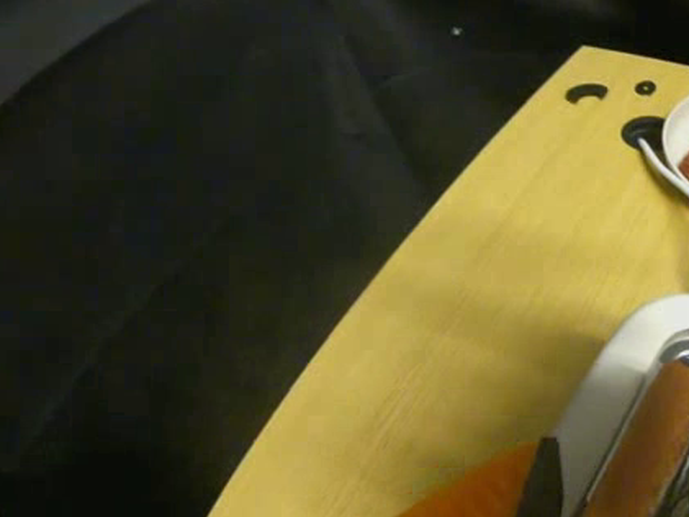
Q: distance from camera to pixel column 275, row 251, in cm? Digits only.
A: 89.2
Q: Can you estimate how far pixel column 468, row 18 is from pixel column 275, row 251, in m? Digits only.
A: 0.502
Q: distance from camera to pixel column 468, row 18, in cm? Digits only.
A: 70.2
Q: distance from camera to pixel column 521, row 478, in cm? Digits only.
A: 11.8
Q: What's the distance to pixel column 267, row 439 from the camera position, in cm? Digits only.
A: 42.4
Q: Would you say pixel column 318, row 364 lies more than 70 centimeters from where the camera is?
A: no
